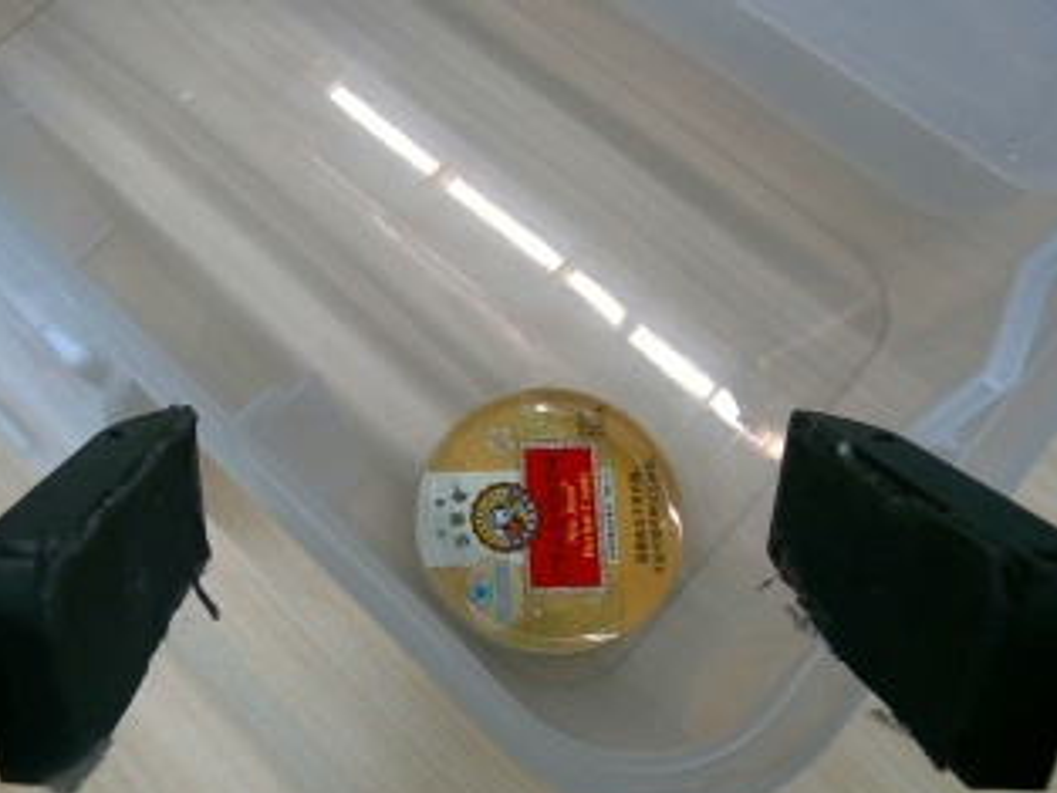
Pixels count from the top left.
In reality, the round gold tin is 6.7 cm wide.
The round gold tin lies at roughly 18.8 cm from the camera.
